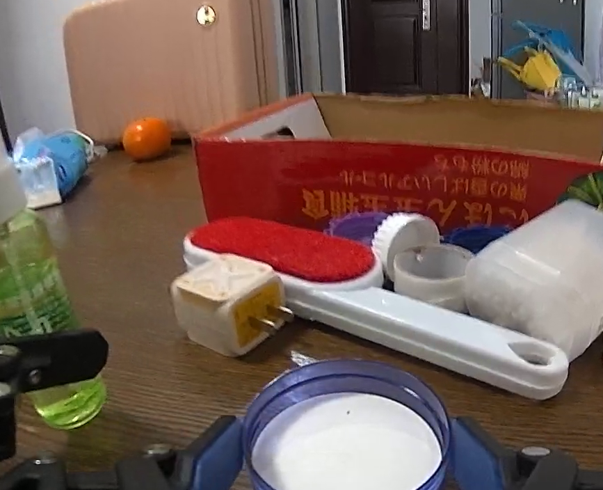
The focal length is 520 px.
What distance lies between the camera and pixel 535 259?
0.22 m

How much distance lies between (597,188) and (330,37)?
4.55m

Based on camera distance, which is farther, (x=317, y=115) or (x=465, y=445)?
(x=317, y=115)

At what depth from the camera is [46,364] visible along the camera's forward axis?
0.15 meters

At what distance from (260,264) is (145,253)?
0.496ft

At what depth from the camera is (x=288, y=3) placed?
3636mm

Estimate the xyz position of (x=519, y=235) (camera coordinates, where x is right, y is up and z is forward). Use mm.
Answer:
(106, 6, 239)

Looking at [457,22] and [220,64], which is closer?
[220,64]

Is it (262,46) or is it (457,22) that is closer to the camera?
(262,46)

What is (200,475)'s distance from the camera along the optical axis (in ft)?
0.32

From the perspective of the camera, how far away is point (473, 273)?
0.767 feet

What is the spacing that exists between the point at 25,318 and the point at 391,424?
0.412 feet

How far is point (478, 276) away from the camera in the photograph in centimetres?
23.2

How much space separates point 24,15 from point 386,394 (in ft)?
13.15

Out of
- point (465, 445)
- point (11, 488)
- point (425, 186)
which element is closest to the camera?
point (11, 488)

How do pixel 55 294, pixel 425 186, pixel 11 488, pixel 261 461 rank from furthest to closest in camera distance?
1. pixel 425 186
2. pixel 55 294
3. pixel 261 461
4. pixel 11 488

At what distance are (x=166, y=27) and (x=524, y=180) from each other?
0.54m

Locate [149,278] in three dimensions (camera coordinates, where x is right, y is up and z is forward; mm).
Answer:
(-101, -21, 335)

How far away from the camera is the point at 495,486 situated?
0.09 meters

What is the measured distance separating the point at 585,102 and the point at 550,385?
1.96m

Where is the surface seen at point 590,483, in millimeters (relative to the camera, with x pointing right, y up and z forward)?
(53, -43, 77)

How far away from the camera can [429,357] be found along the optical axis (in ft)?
0.72

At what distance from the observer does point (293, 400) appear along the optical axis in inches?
6.22
